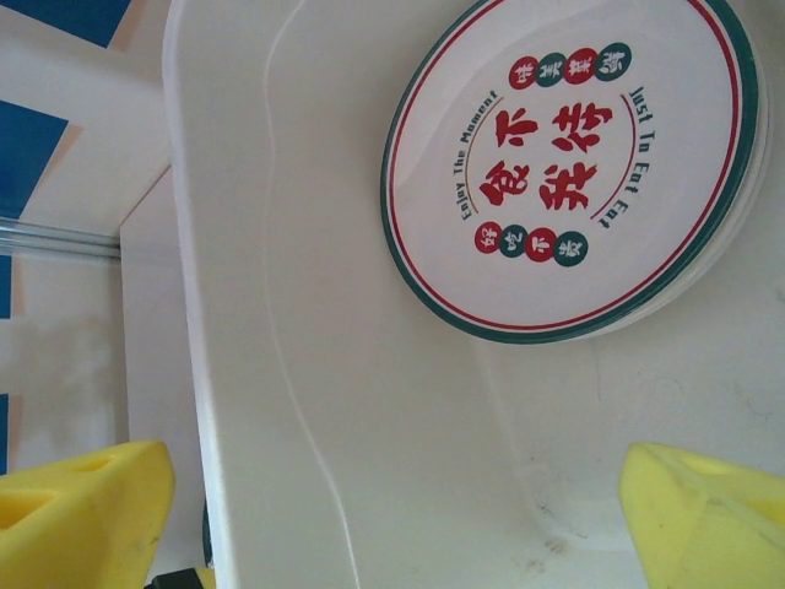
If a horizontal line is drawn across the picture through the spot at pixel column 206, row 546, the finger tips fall above it.
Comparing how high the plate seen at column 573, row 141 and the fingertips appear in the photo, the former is higher.
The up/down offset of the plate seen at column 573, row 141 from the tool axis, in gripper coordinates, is 1.4 inches up.
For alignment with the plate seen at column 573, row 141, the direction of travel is right.
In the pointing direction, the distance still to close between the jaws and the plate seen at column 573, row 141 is 6.5 inches.
